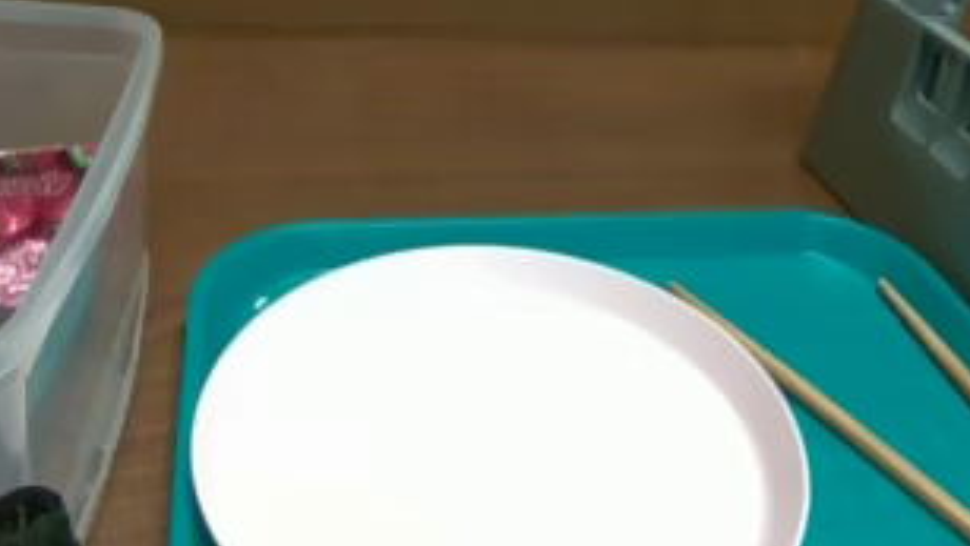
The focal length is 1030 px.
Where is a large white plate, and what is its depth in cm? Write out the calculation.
Pixel: (503, 474)
Edge pixels: (194, 476), (807, 476)
Apparent span = 807 - 194 = 613 px
True span: about 18.4 cm
Distance = focal length * true span / apparent span = 1030 * 18.4 / 613 = 30.9 cm
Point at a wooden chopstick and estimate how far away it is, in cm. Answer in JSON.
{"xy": [905, 474], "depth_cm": 34.7}
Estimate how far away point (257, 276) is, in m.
0.385
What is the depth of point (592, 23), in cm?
65.4
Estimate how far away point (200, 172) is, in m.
0.461
